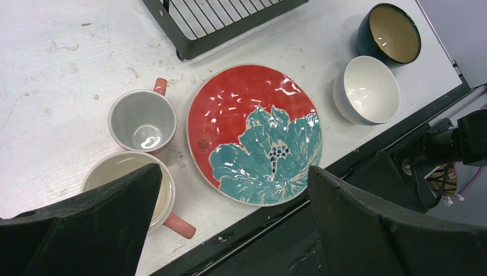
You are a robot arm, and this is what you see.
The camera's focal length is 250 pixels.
If the teal flower @ <261, 166> were pushed sideways until it fit snugly against the pink mug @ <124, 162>, which way would it travel in the photo, left or right? Answer in JSON.
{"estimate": "left"}
If this photo is mirrored horizontally, which side of the teal flower @ <261, 166> will the pink mug be on, left or right? Answer in JSON.
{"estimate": "right"}
Which side of the white bowl @ <366, 87> would you tap to send it away from the middle of the picture, left or right? Answer in JSON.
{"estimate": "left"}
